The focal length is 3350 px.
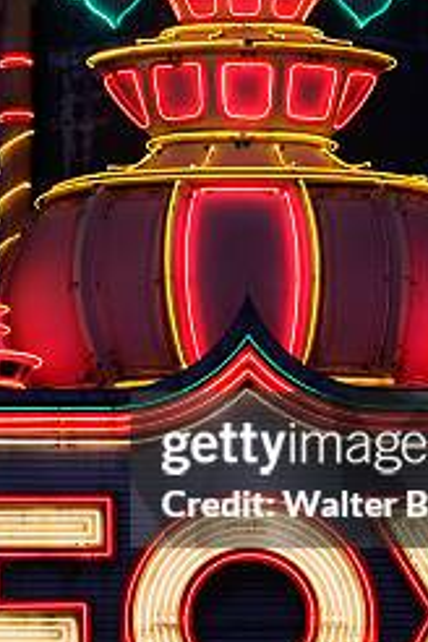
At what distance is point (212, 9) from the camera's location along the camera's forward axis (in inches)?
1110

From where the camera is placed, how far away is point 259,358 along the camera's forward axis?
80.9 ft

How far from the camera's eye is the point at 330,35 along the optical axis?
30417mm

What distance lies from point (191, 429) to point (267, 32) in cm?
464

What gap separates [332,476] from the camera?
24.5 metres

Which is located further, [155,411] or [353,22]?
[353,22]

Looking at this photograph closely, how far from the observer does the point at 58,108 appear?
1220 inches

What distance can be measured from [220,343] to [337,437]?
111cm

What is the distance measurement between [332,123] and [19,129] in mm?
4017

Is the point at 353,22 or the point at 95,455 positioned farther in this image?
the point at 353,22

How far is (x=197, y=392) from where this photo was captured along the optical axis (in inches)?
970

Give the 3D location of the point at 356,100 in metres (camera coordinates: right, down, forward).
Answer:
(1.19, -1.85, 28.07)

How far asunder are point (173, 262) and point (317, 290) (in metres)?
1.18

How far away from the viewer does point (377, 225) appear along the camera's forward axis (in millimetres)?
27257

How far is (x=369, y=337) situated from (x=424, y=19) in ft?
16.4

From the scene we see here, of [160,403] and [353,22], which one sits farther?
[353,22]

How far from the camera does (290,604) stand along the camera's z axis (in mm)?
24222

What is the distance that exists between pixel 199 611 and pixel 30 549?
1321mm

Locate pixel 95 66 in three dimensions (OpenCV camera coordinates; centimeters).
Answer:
(-102, -217, 2856)

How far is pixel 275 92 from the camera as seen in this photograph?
90.9 ft

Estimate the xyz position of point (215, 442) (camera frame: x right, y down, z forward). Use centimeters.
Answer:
(1, 89, 2452)
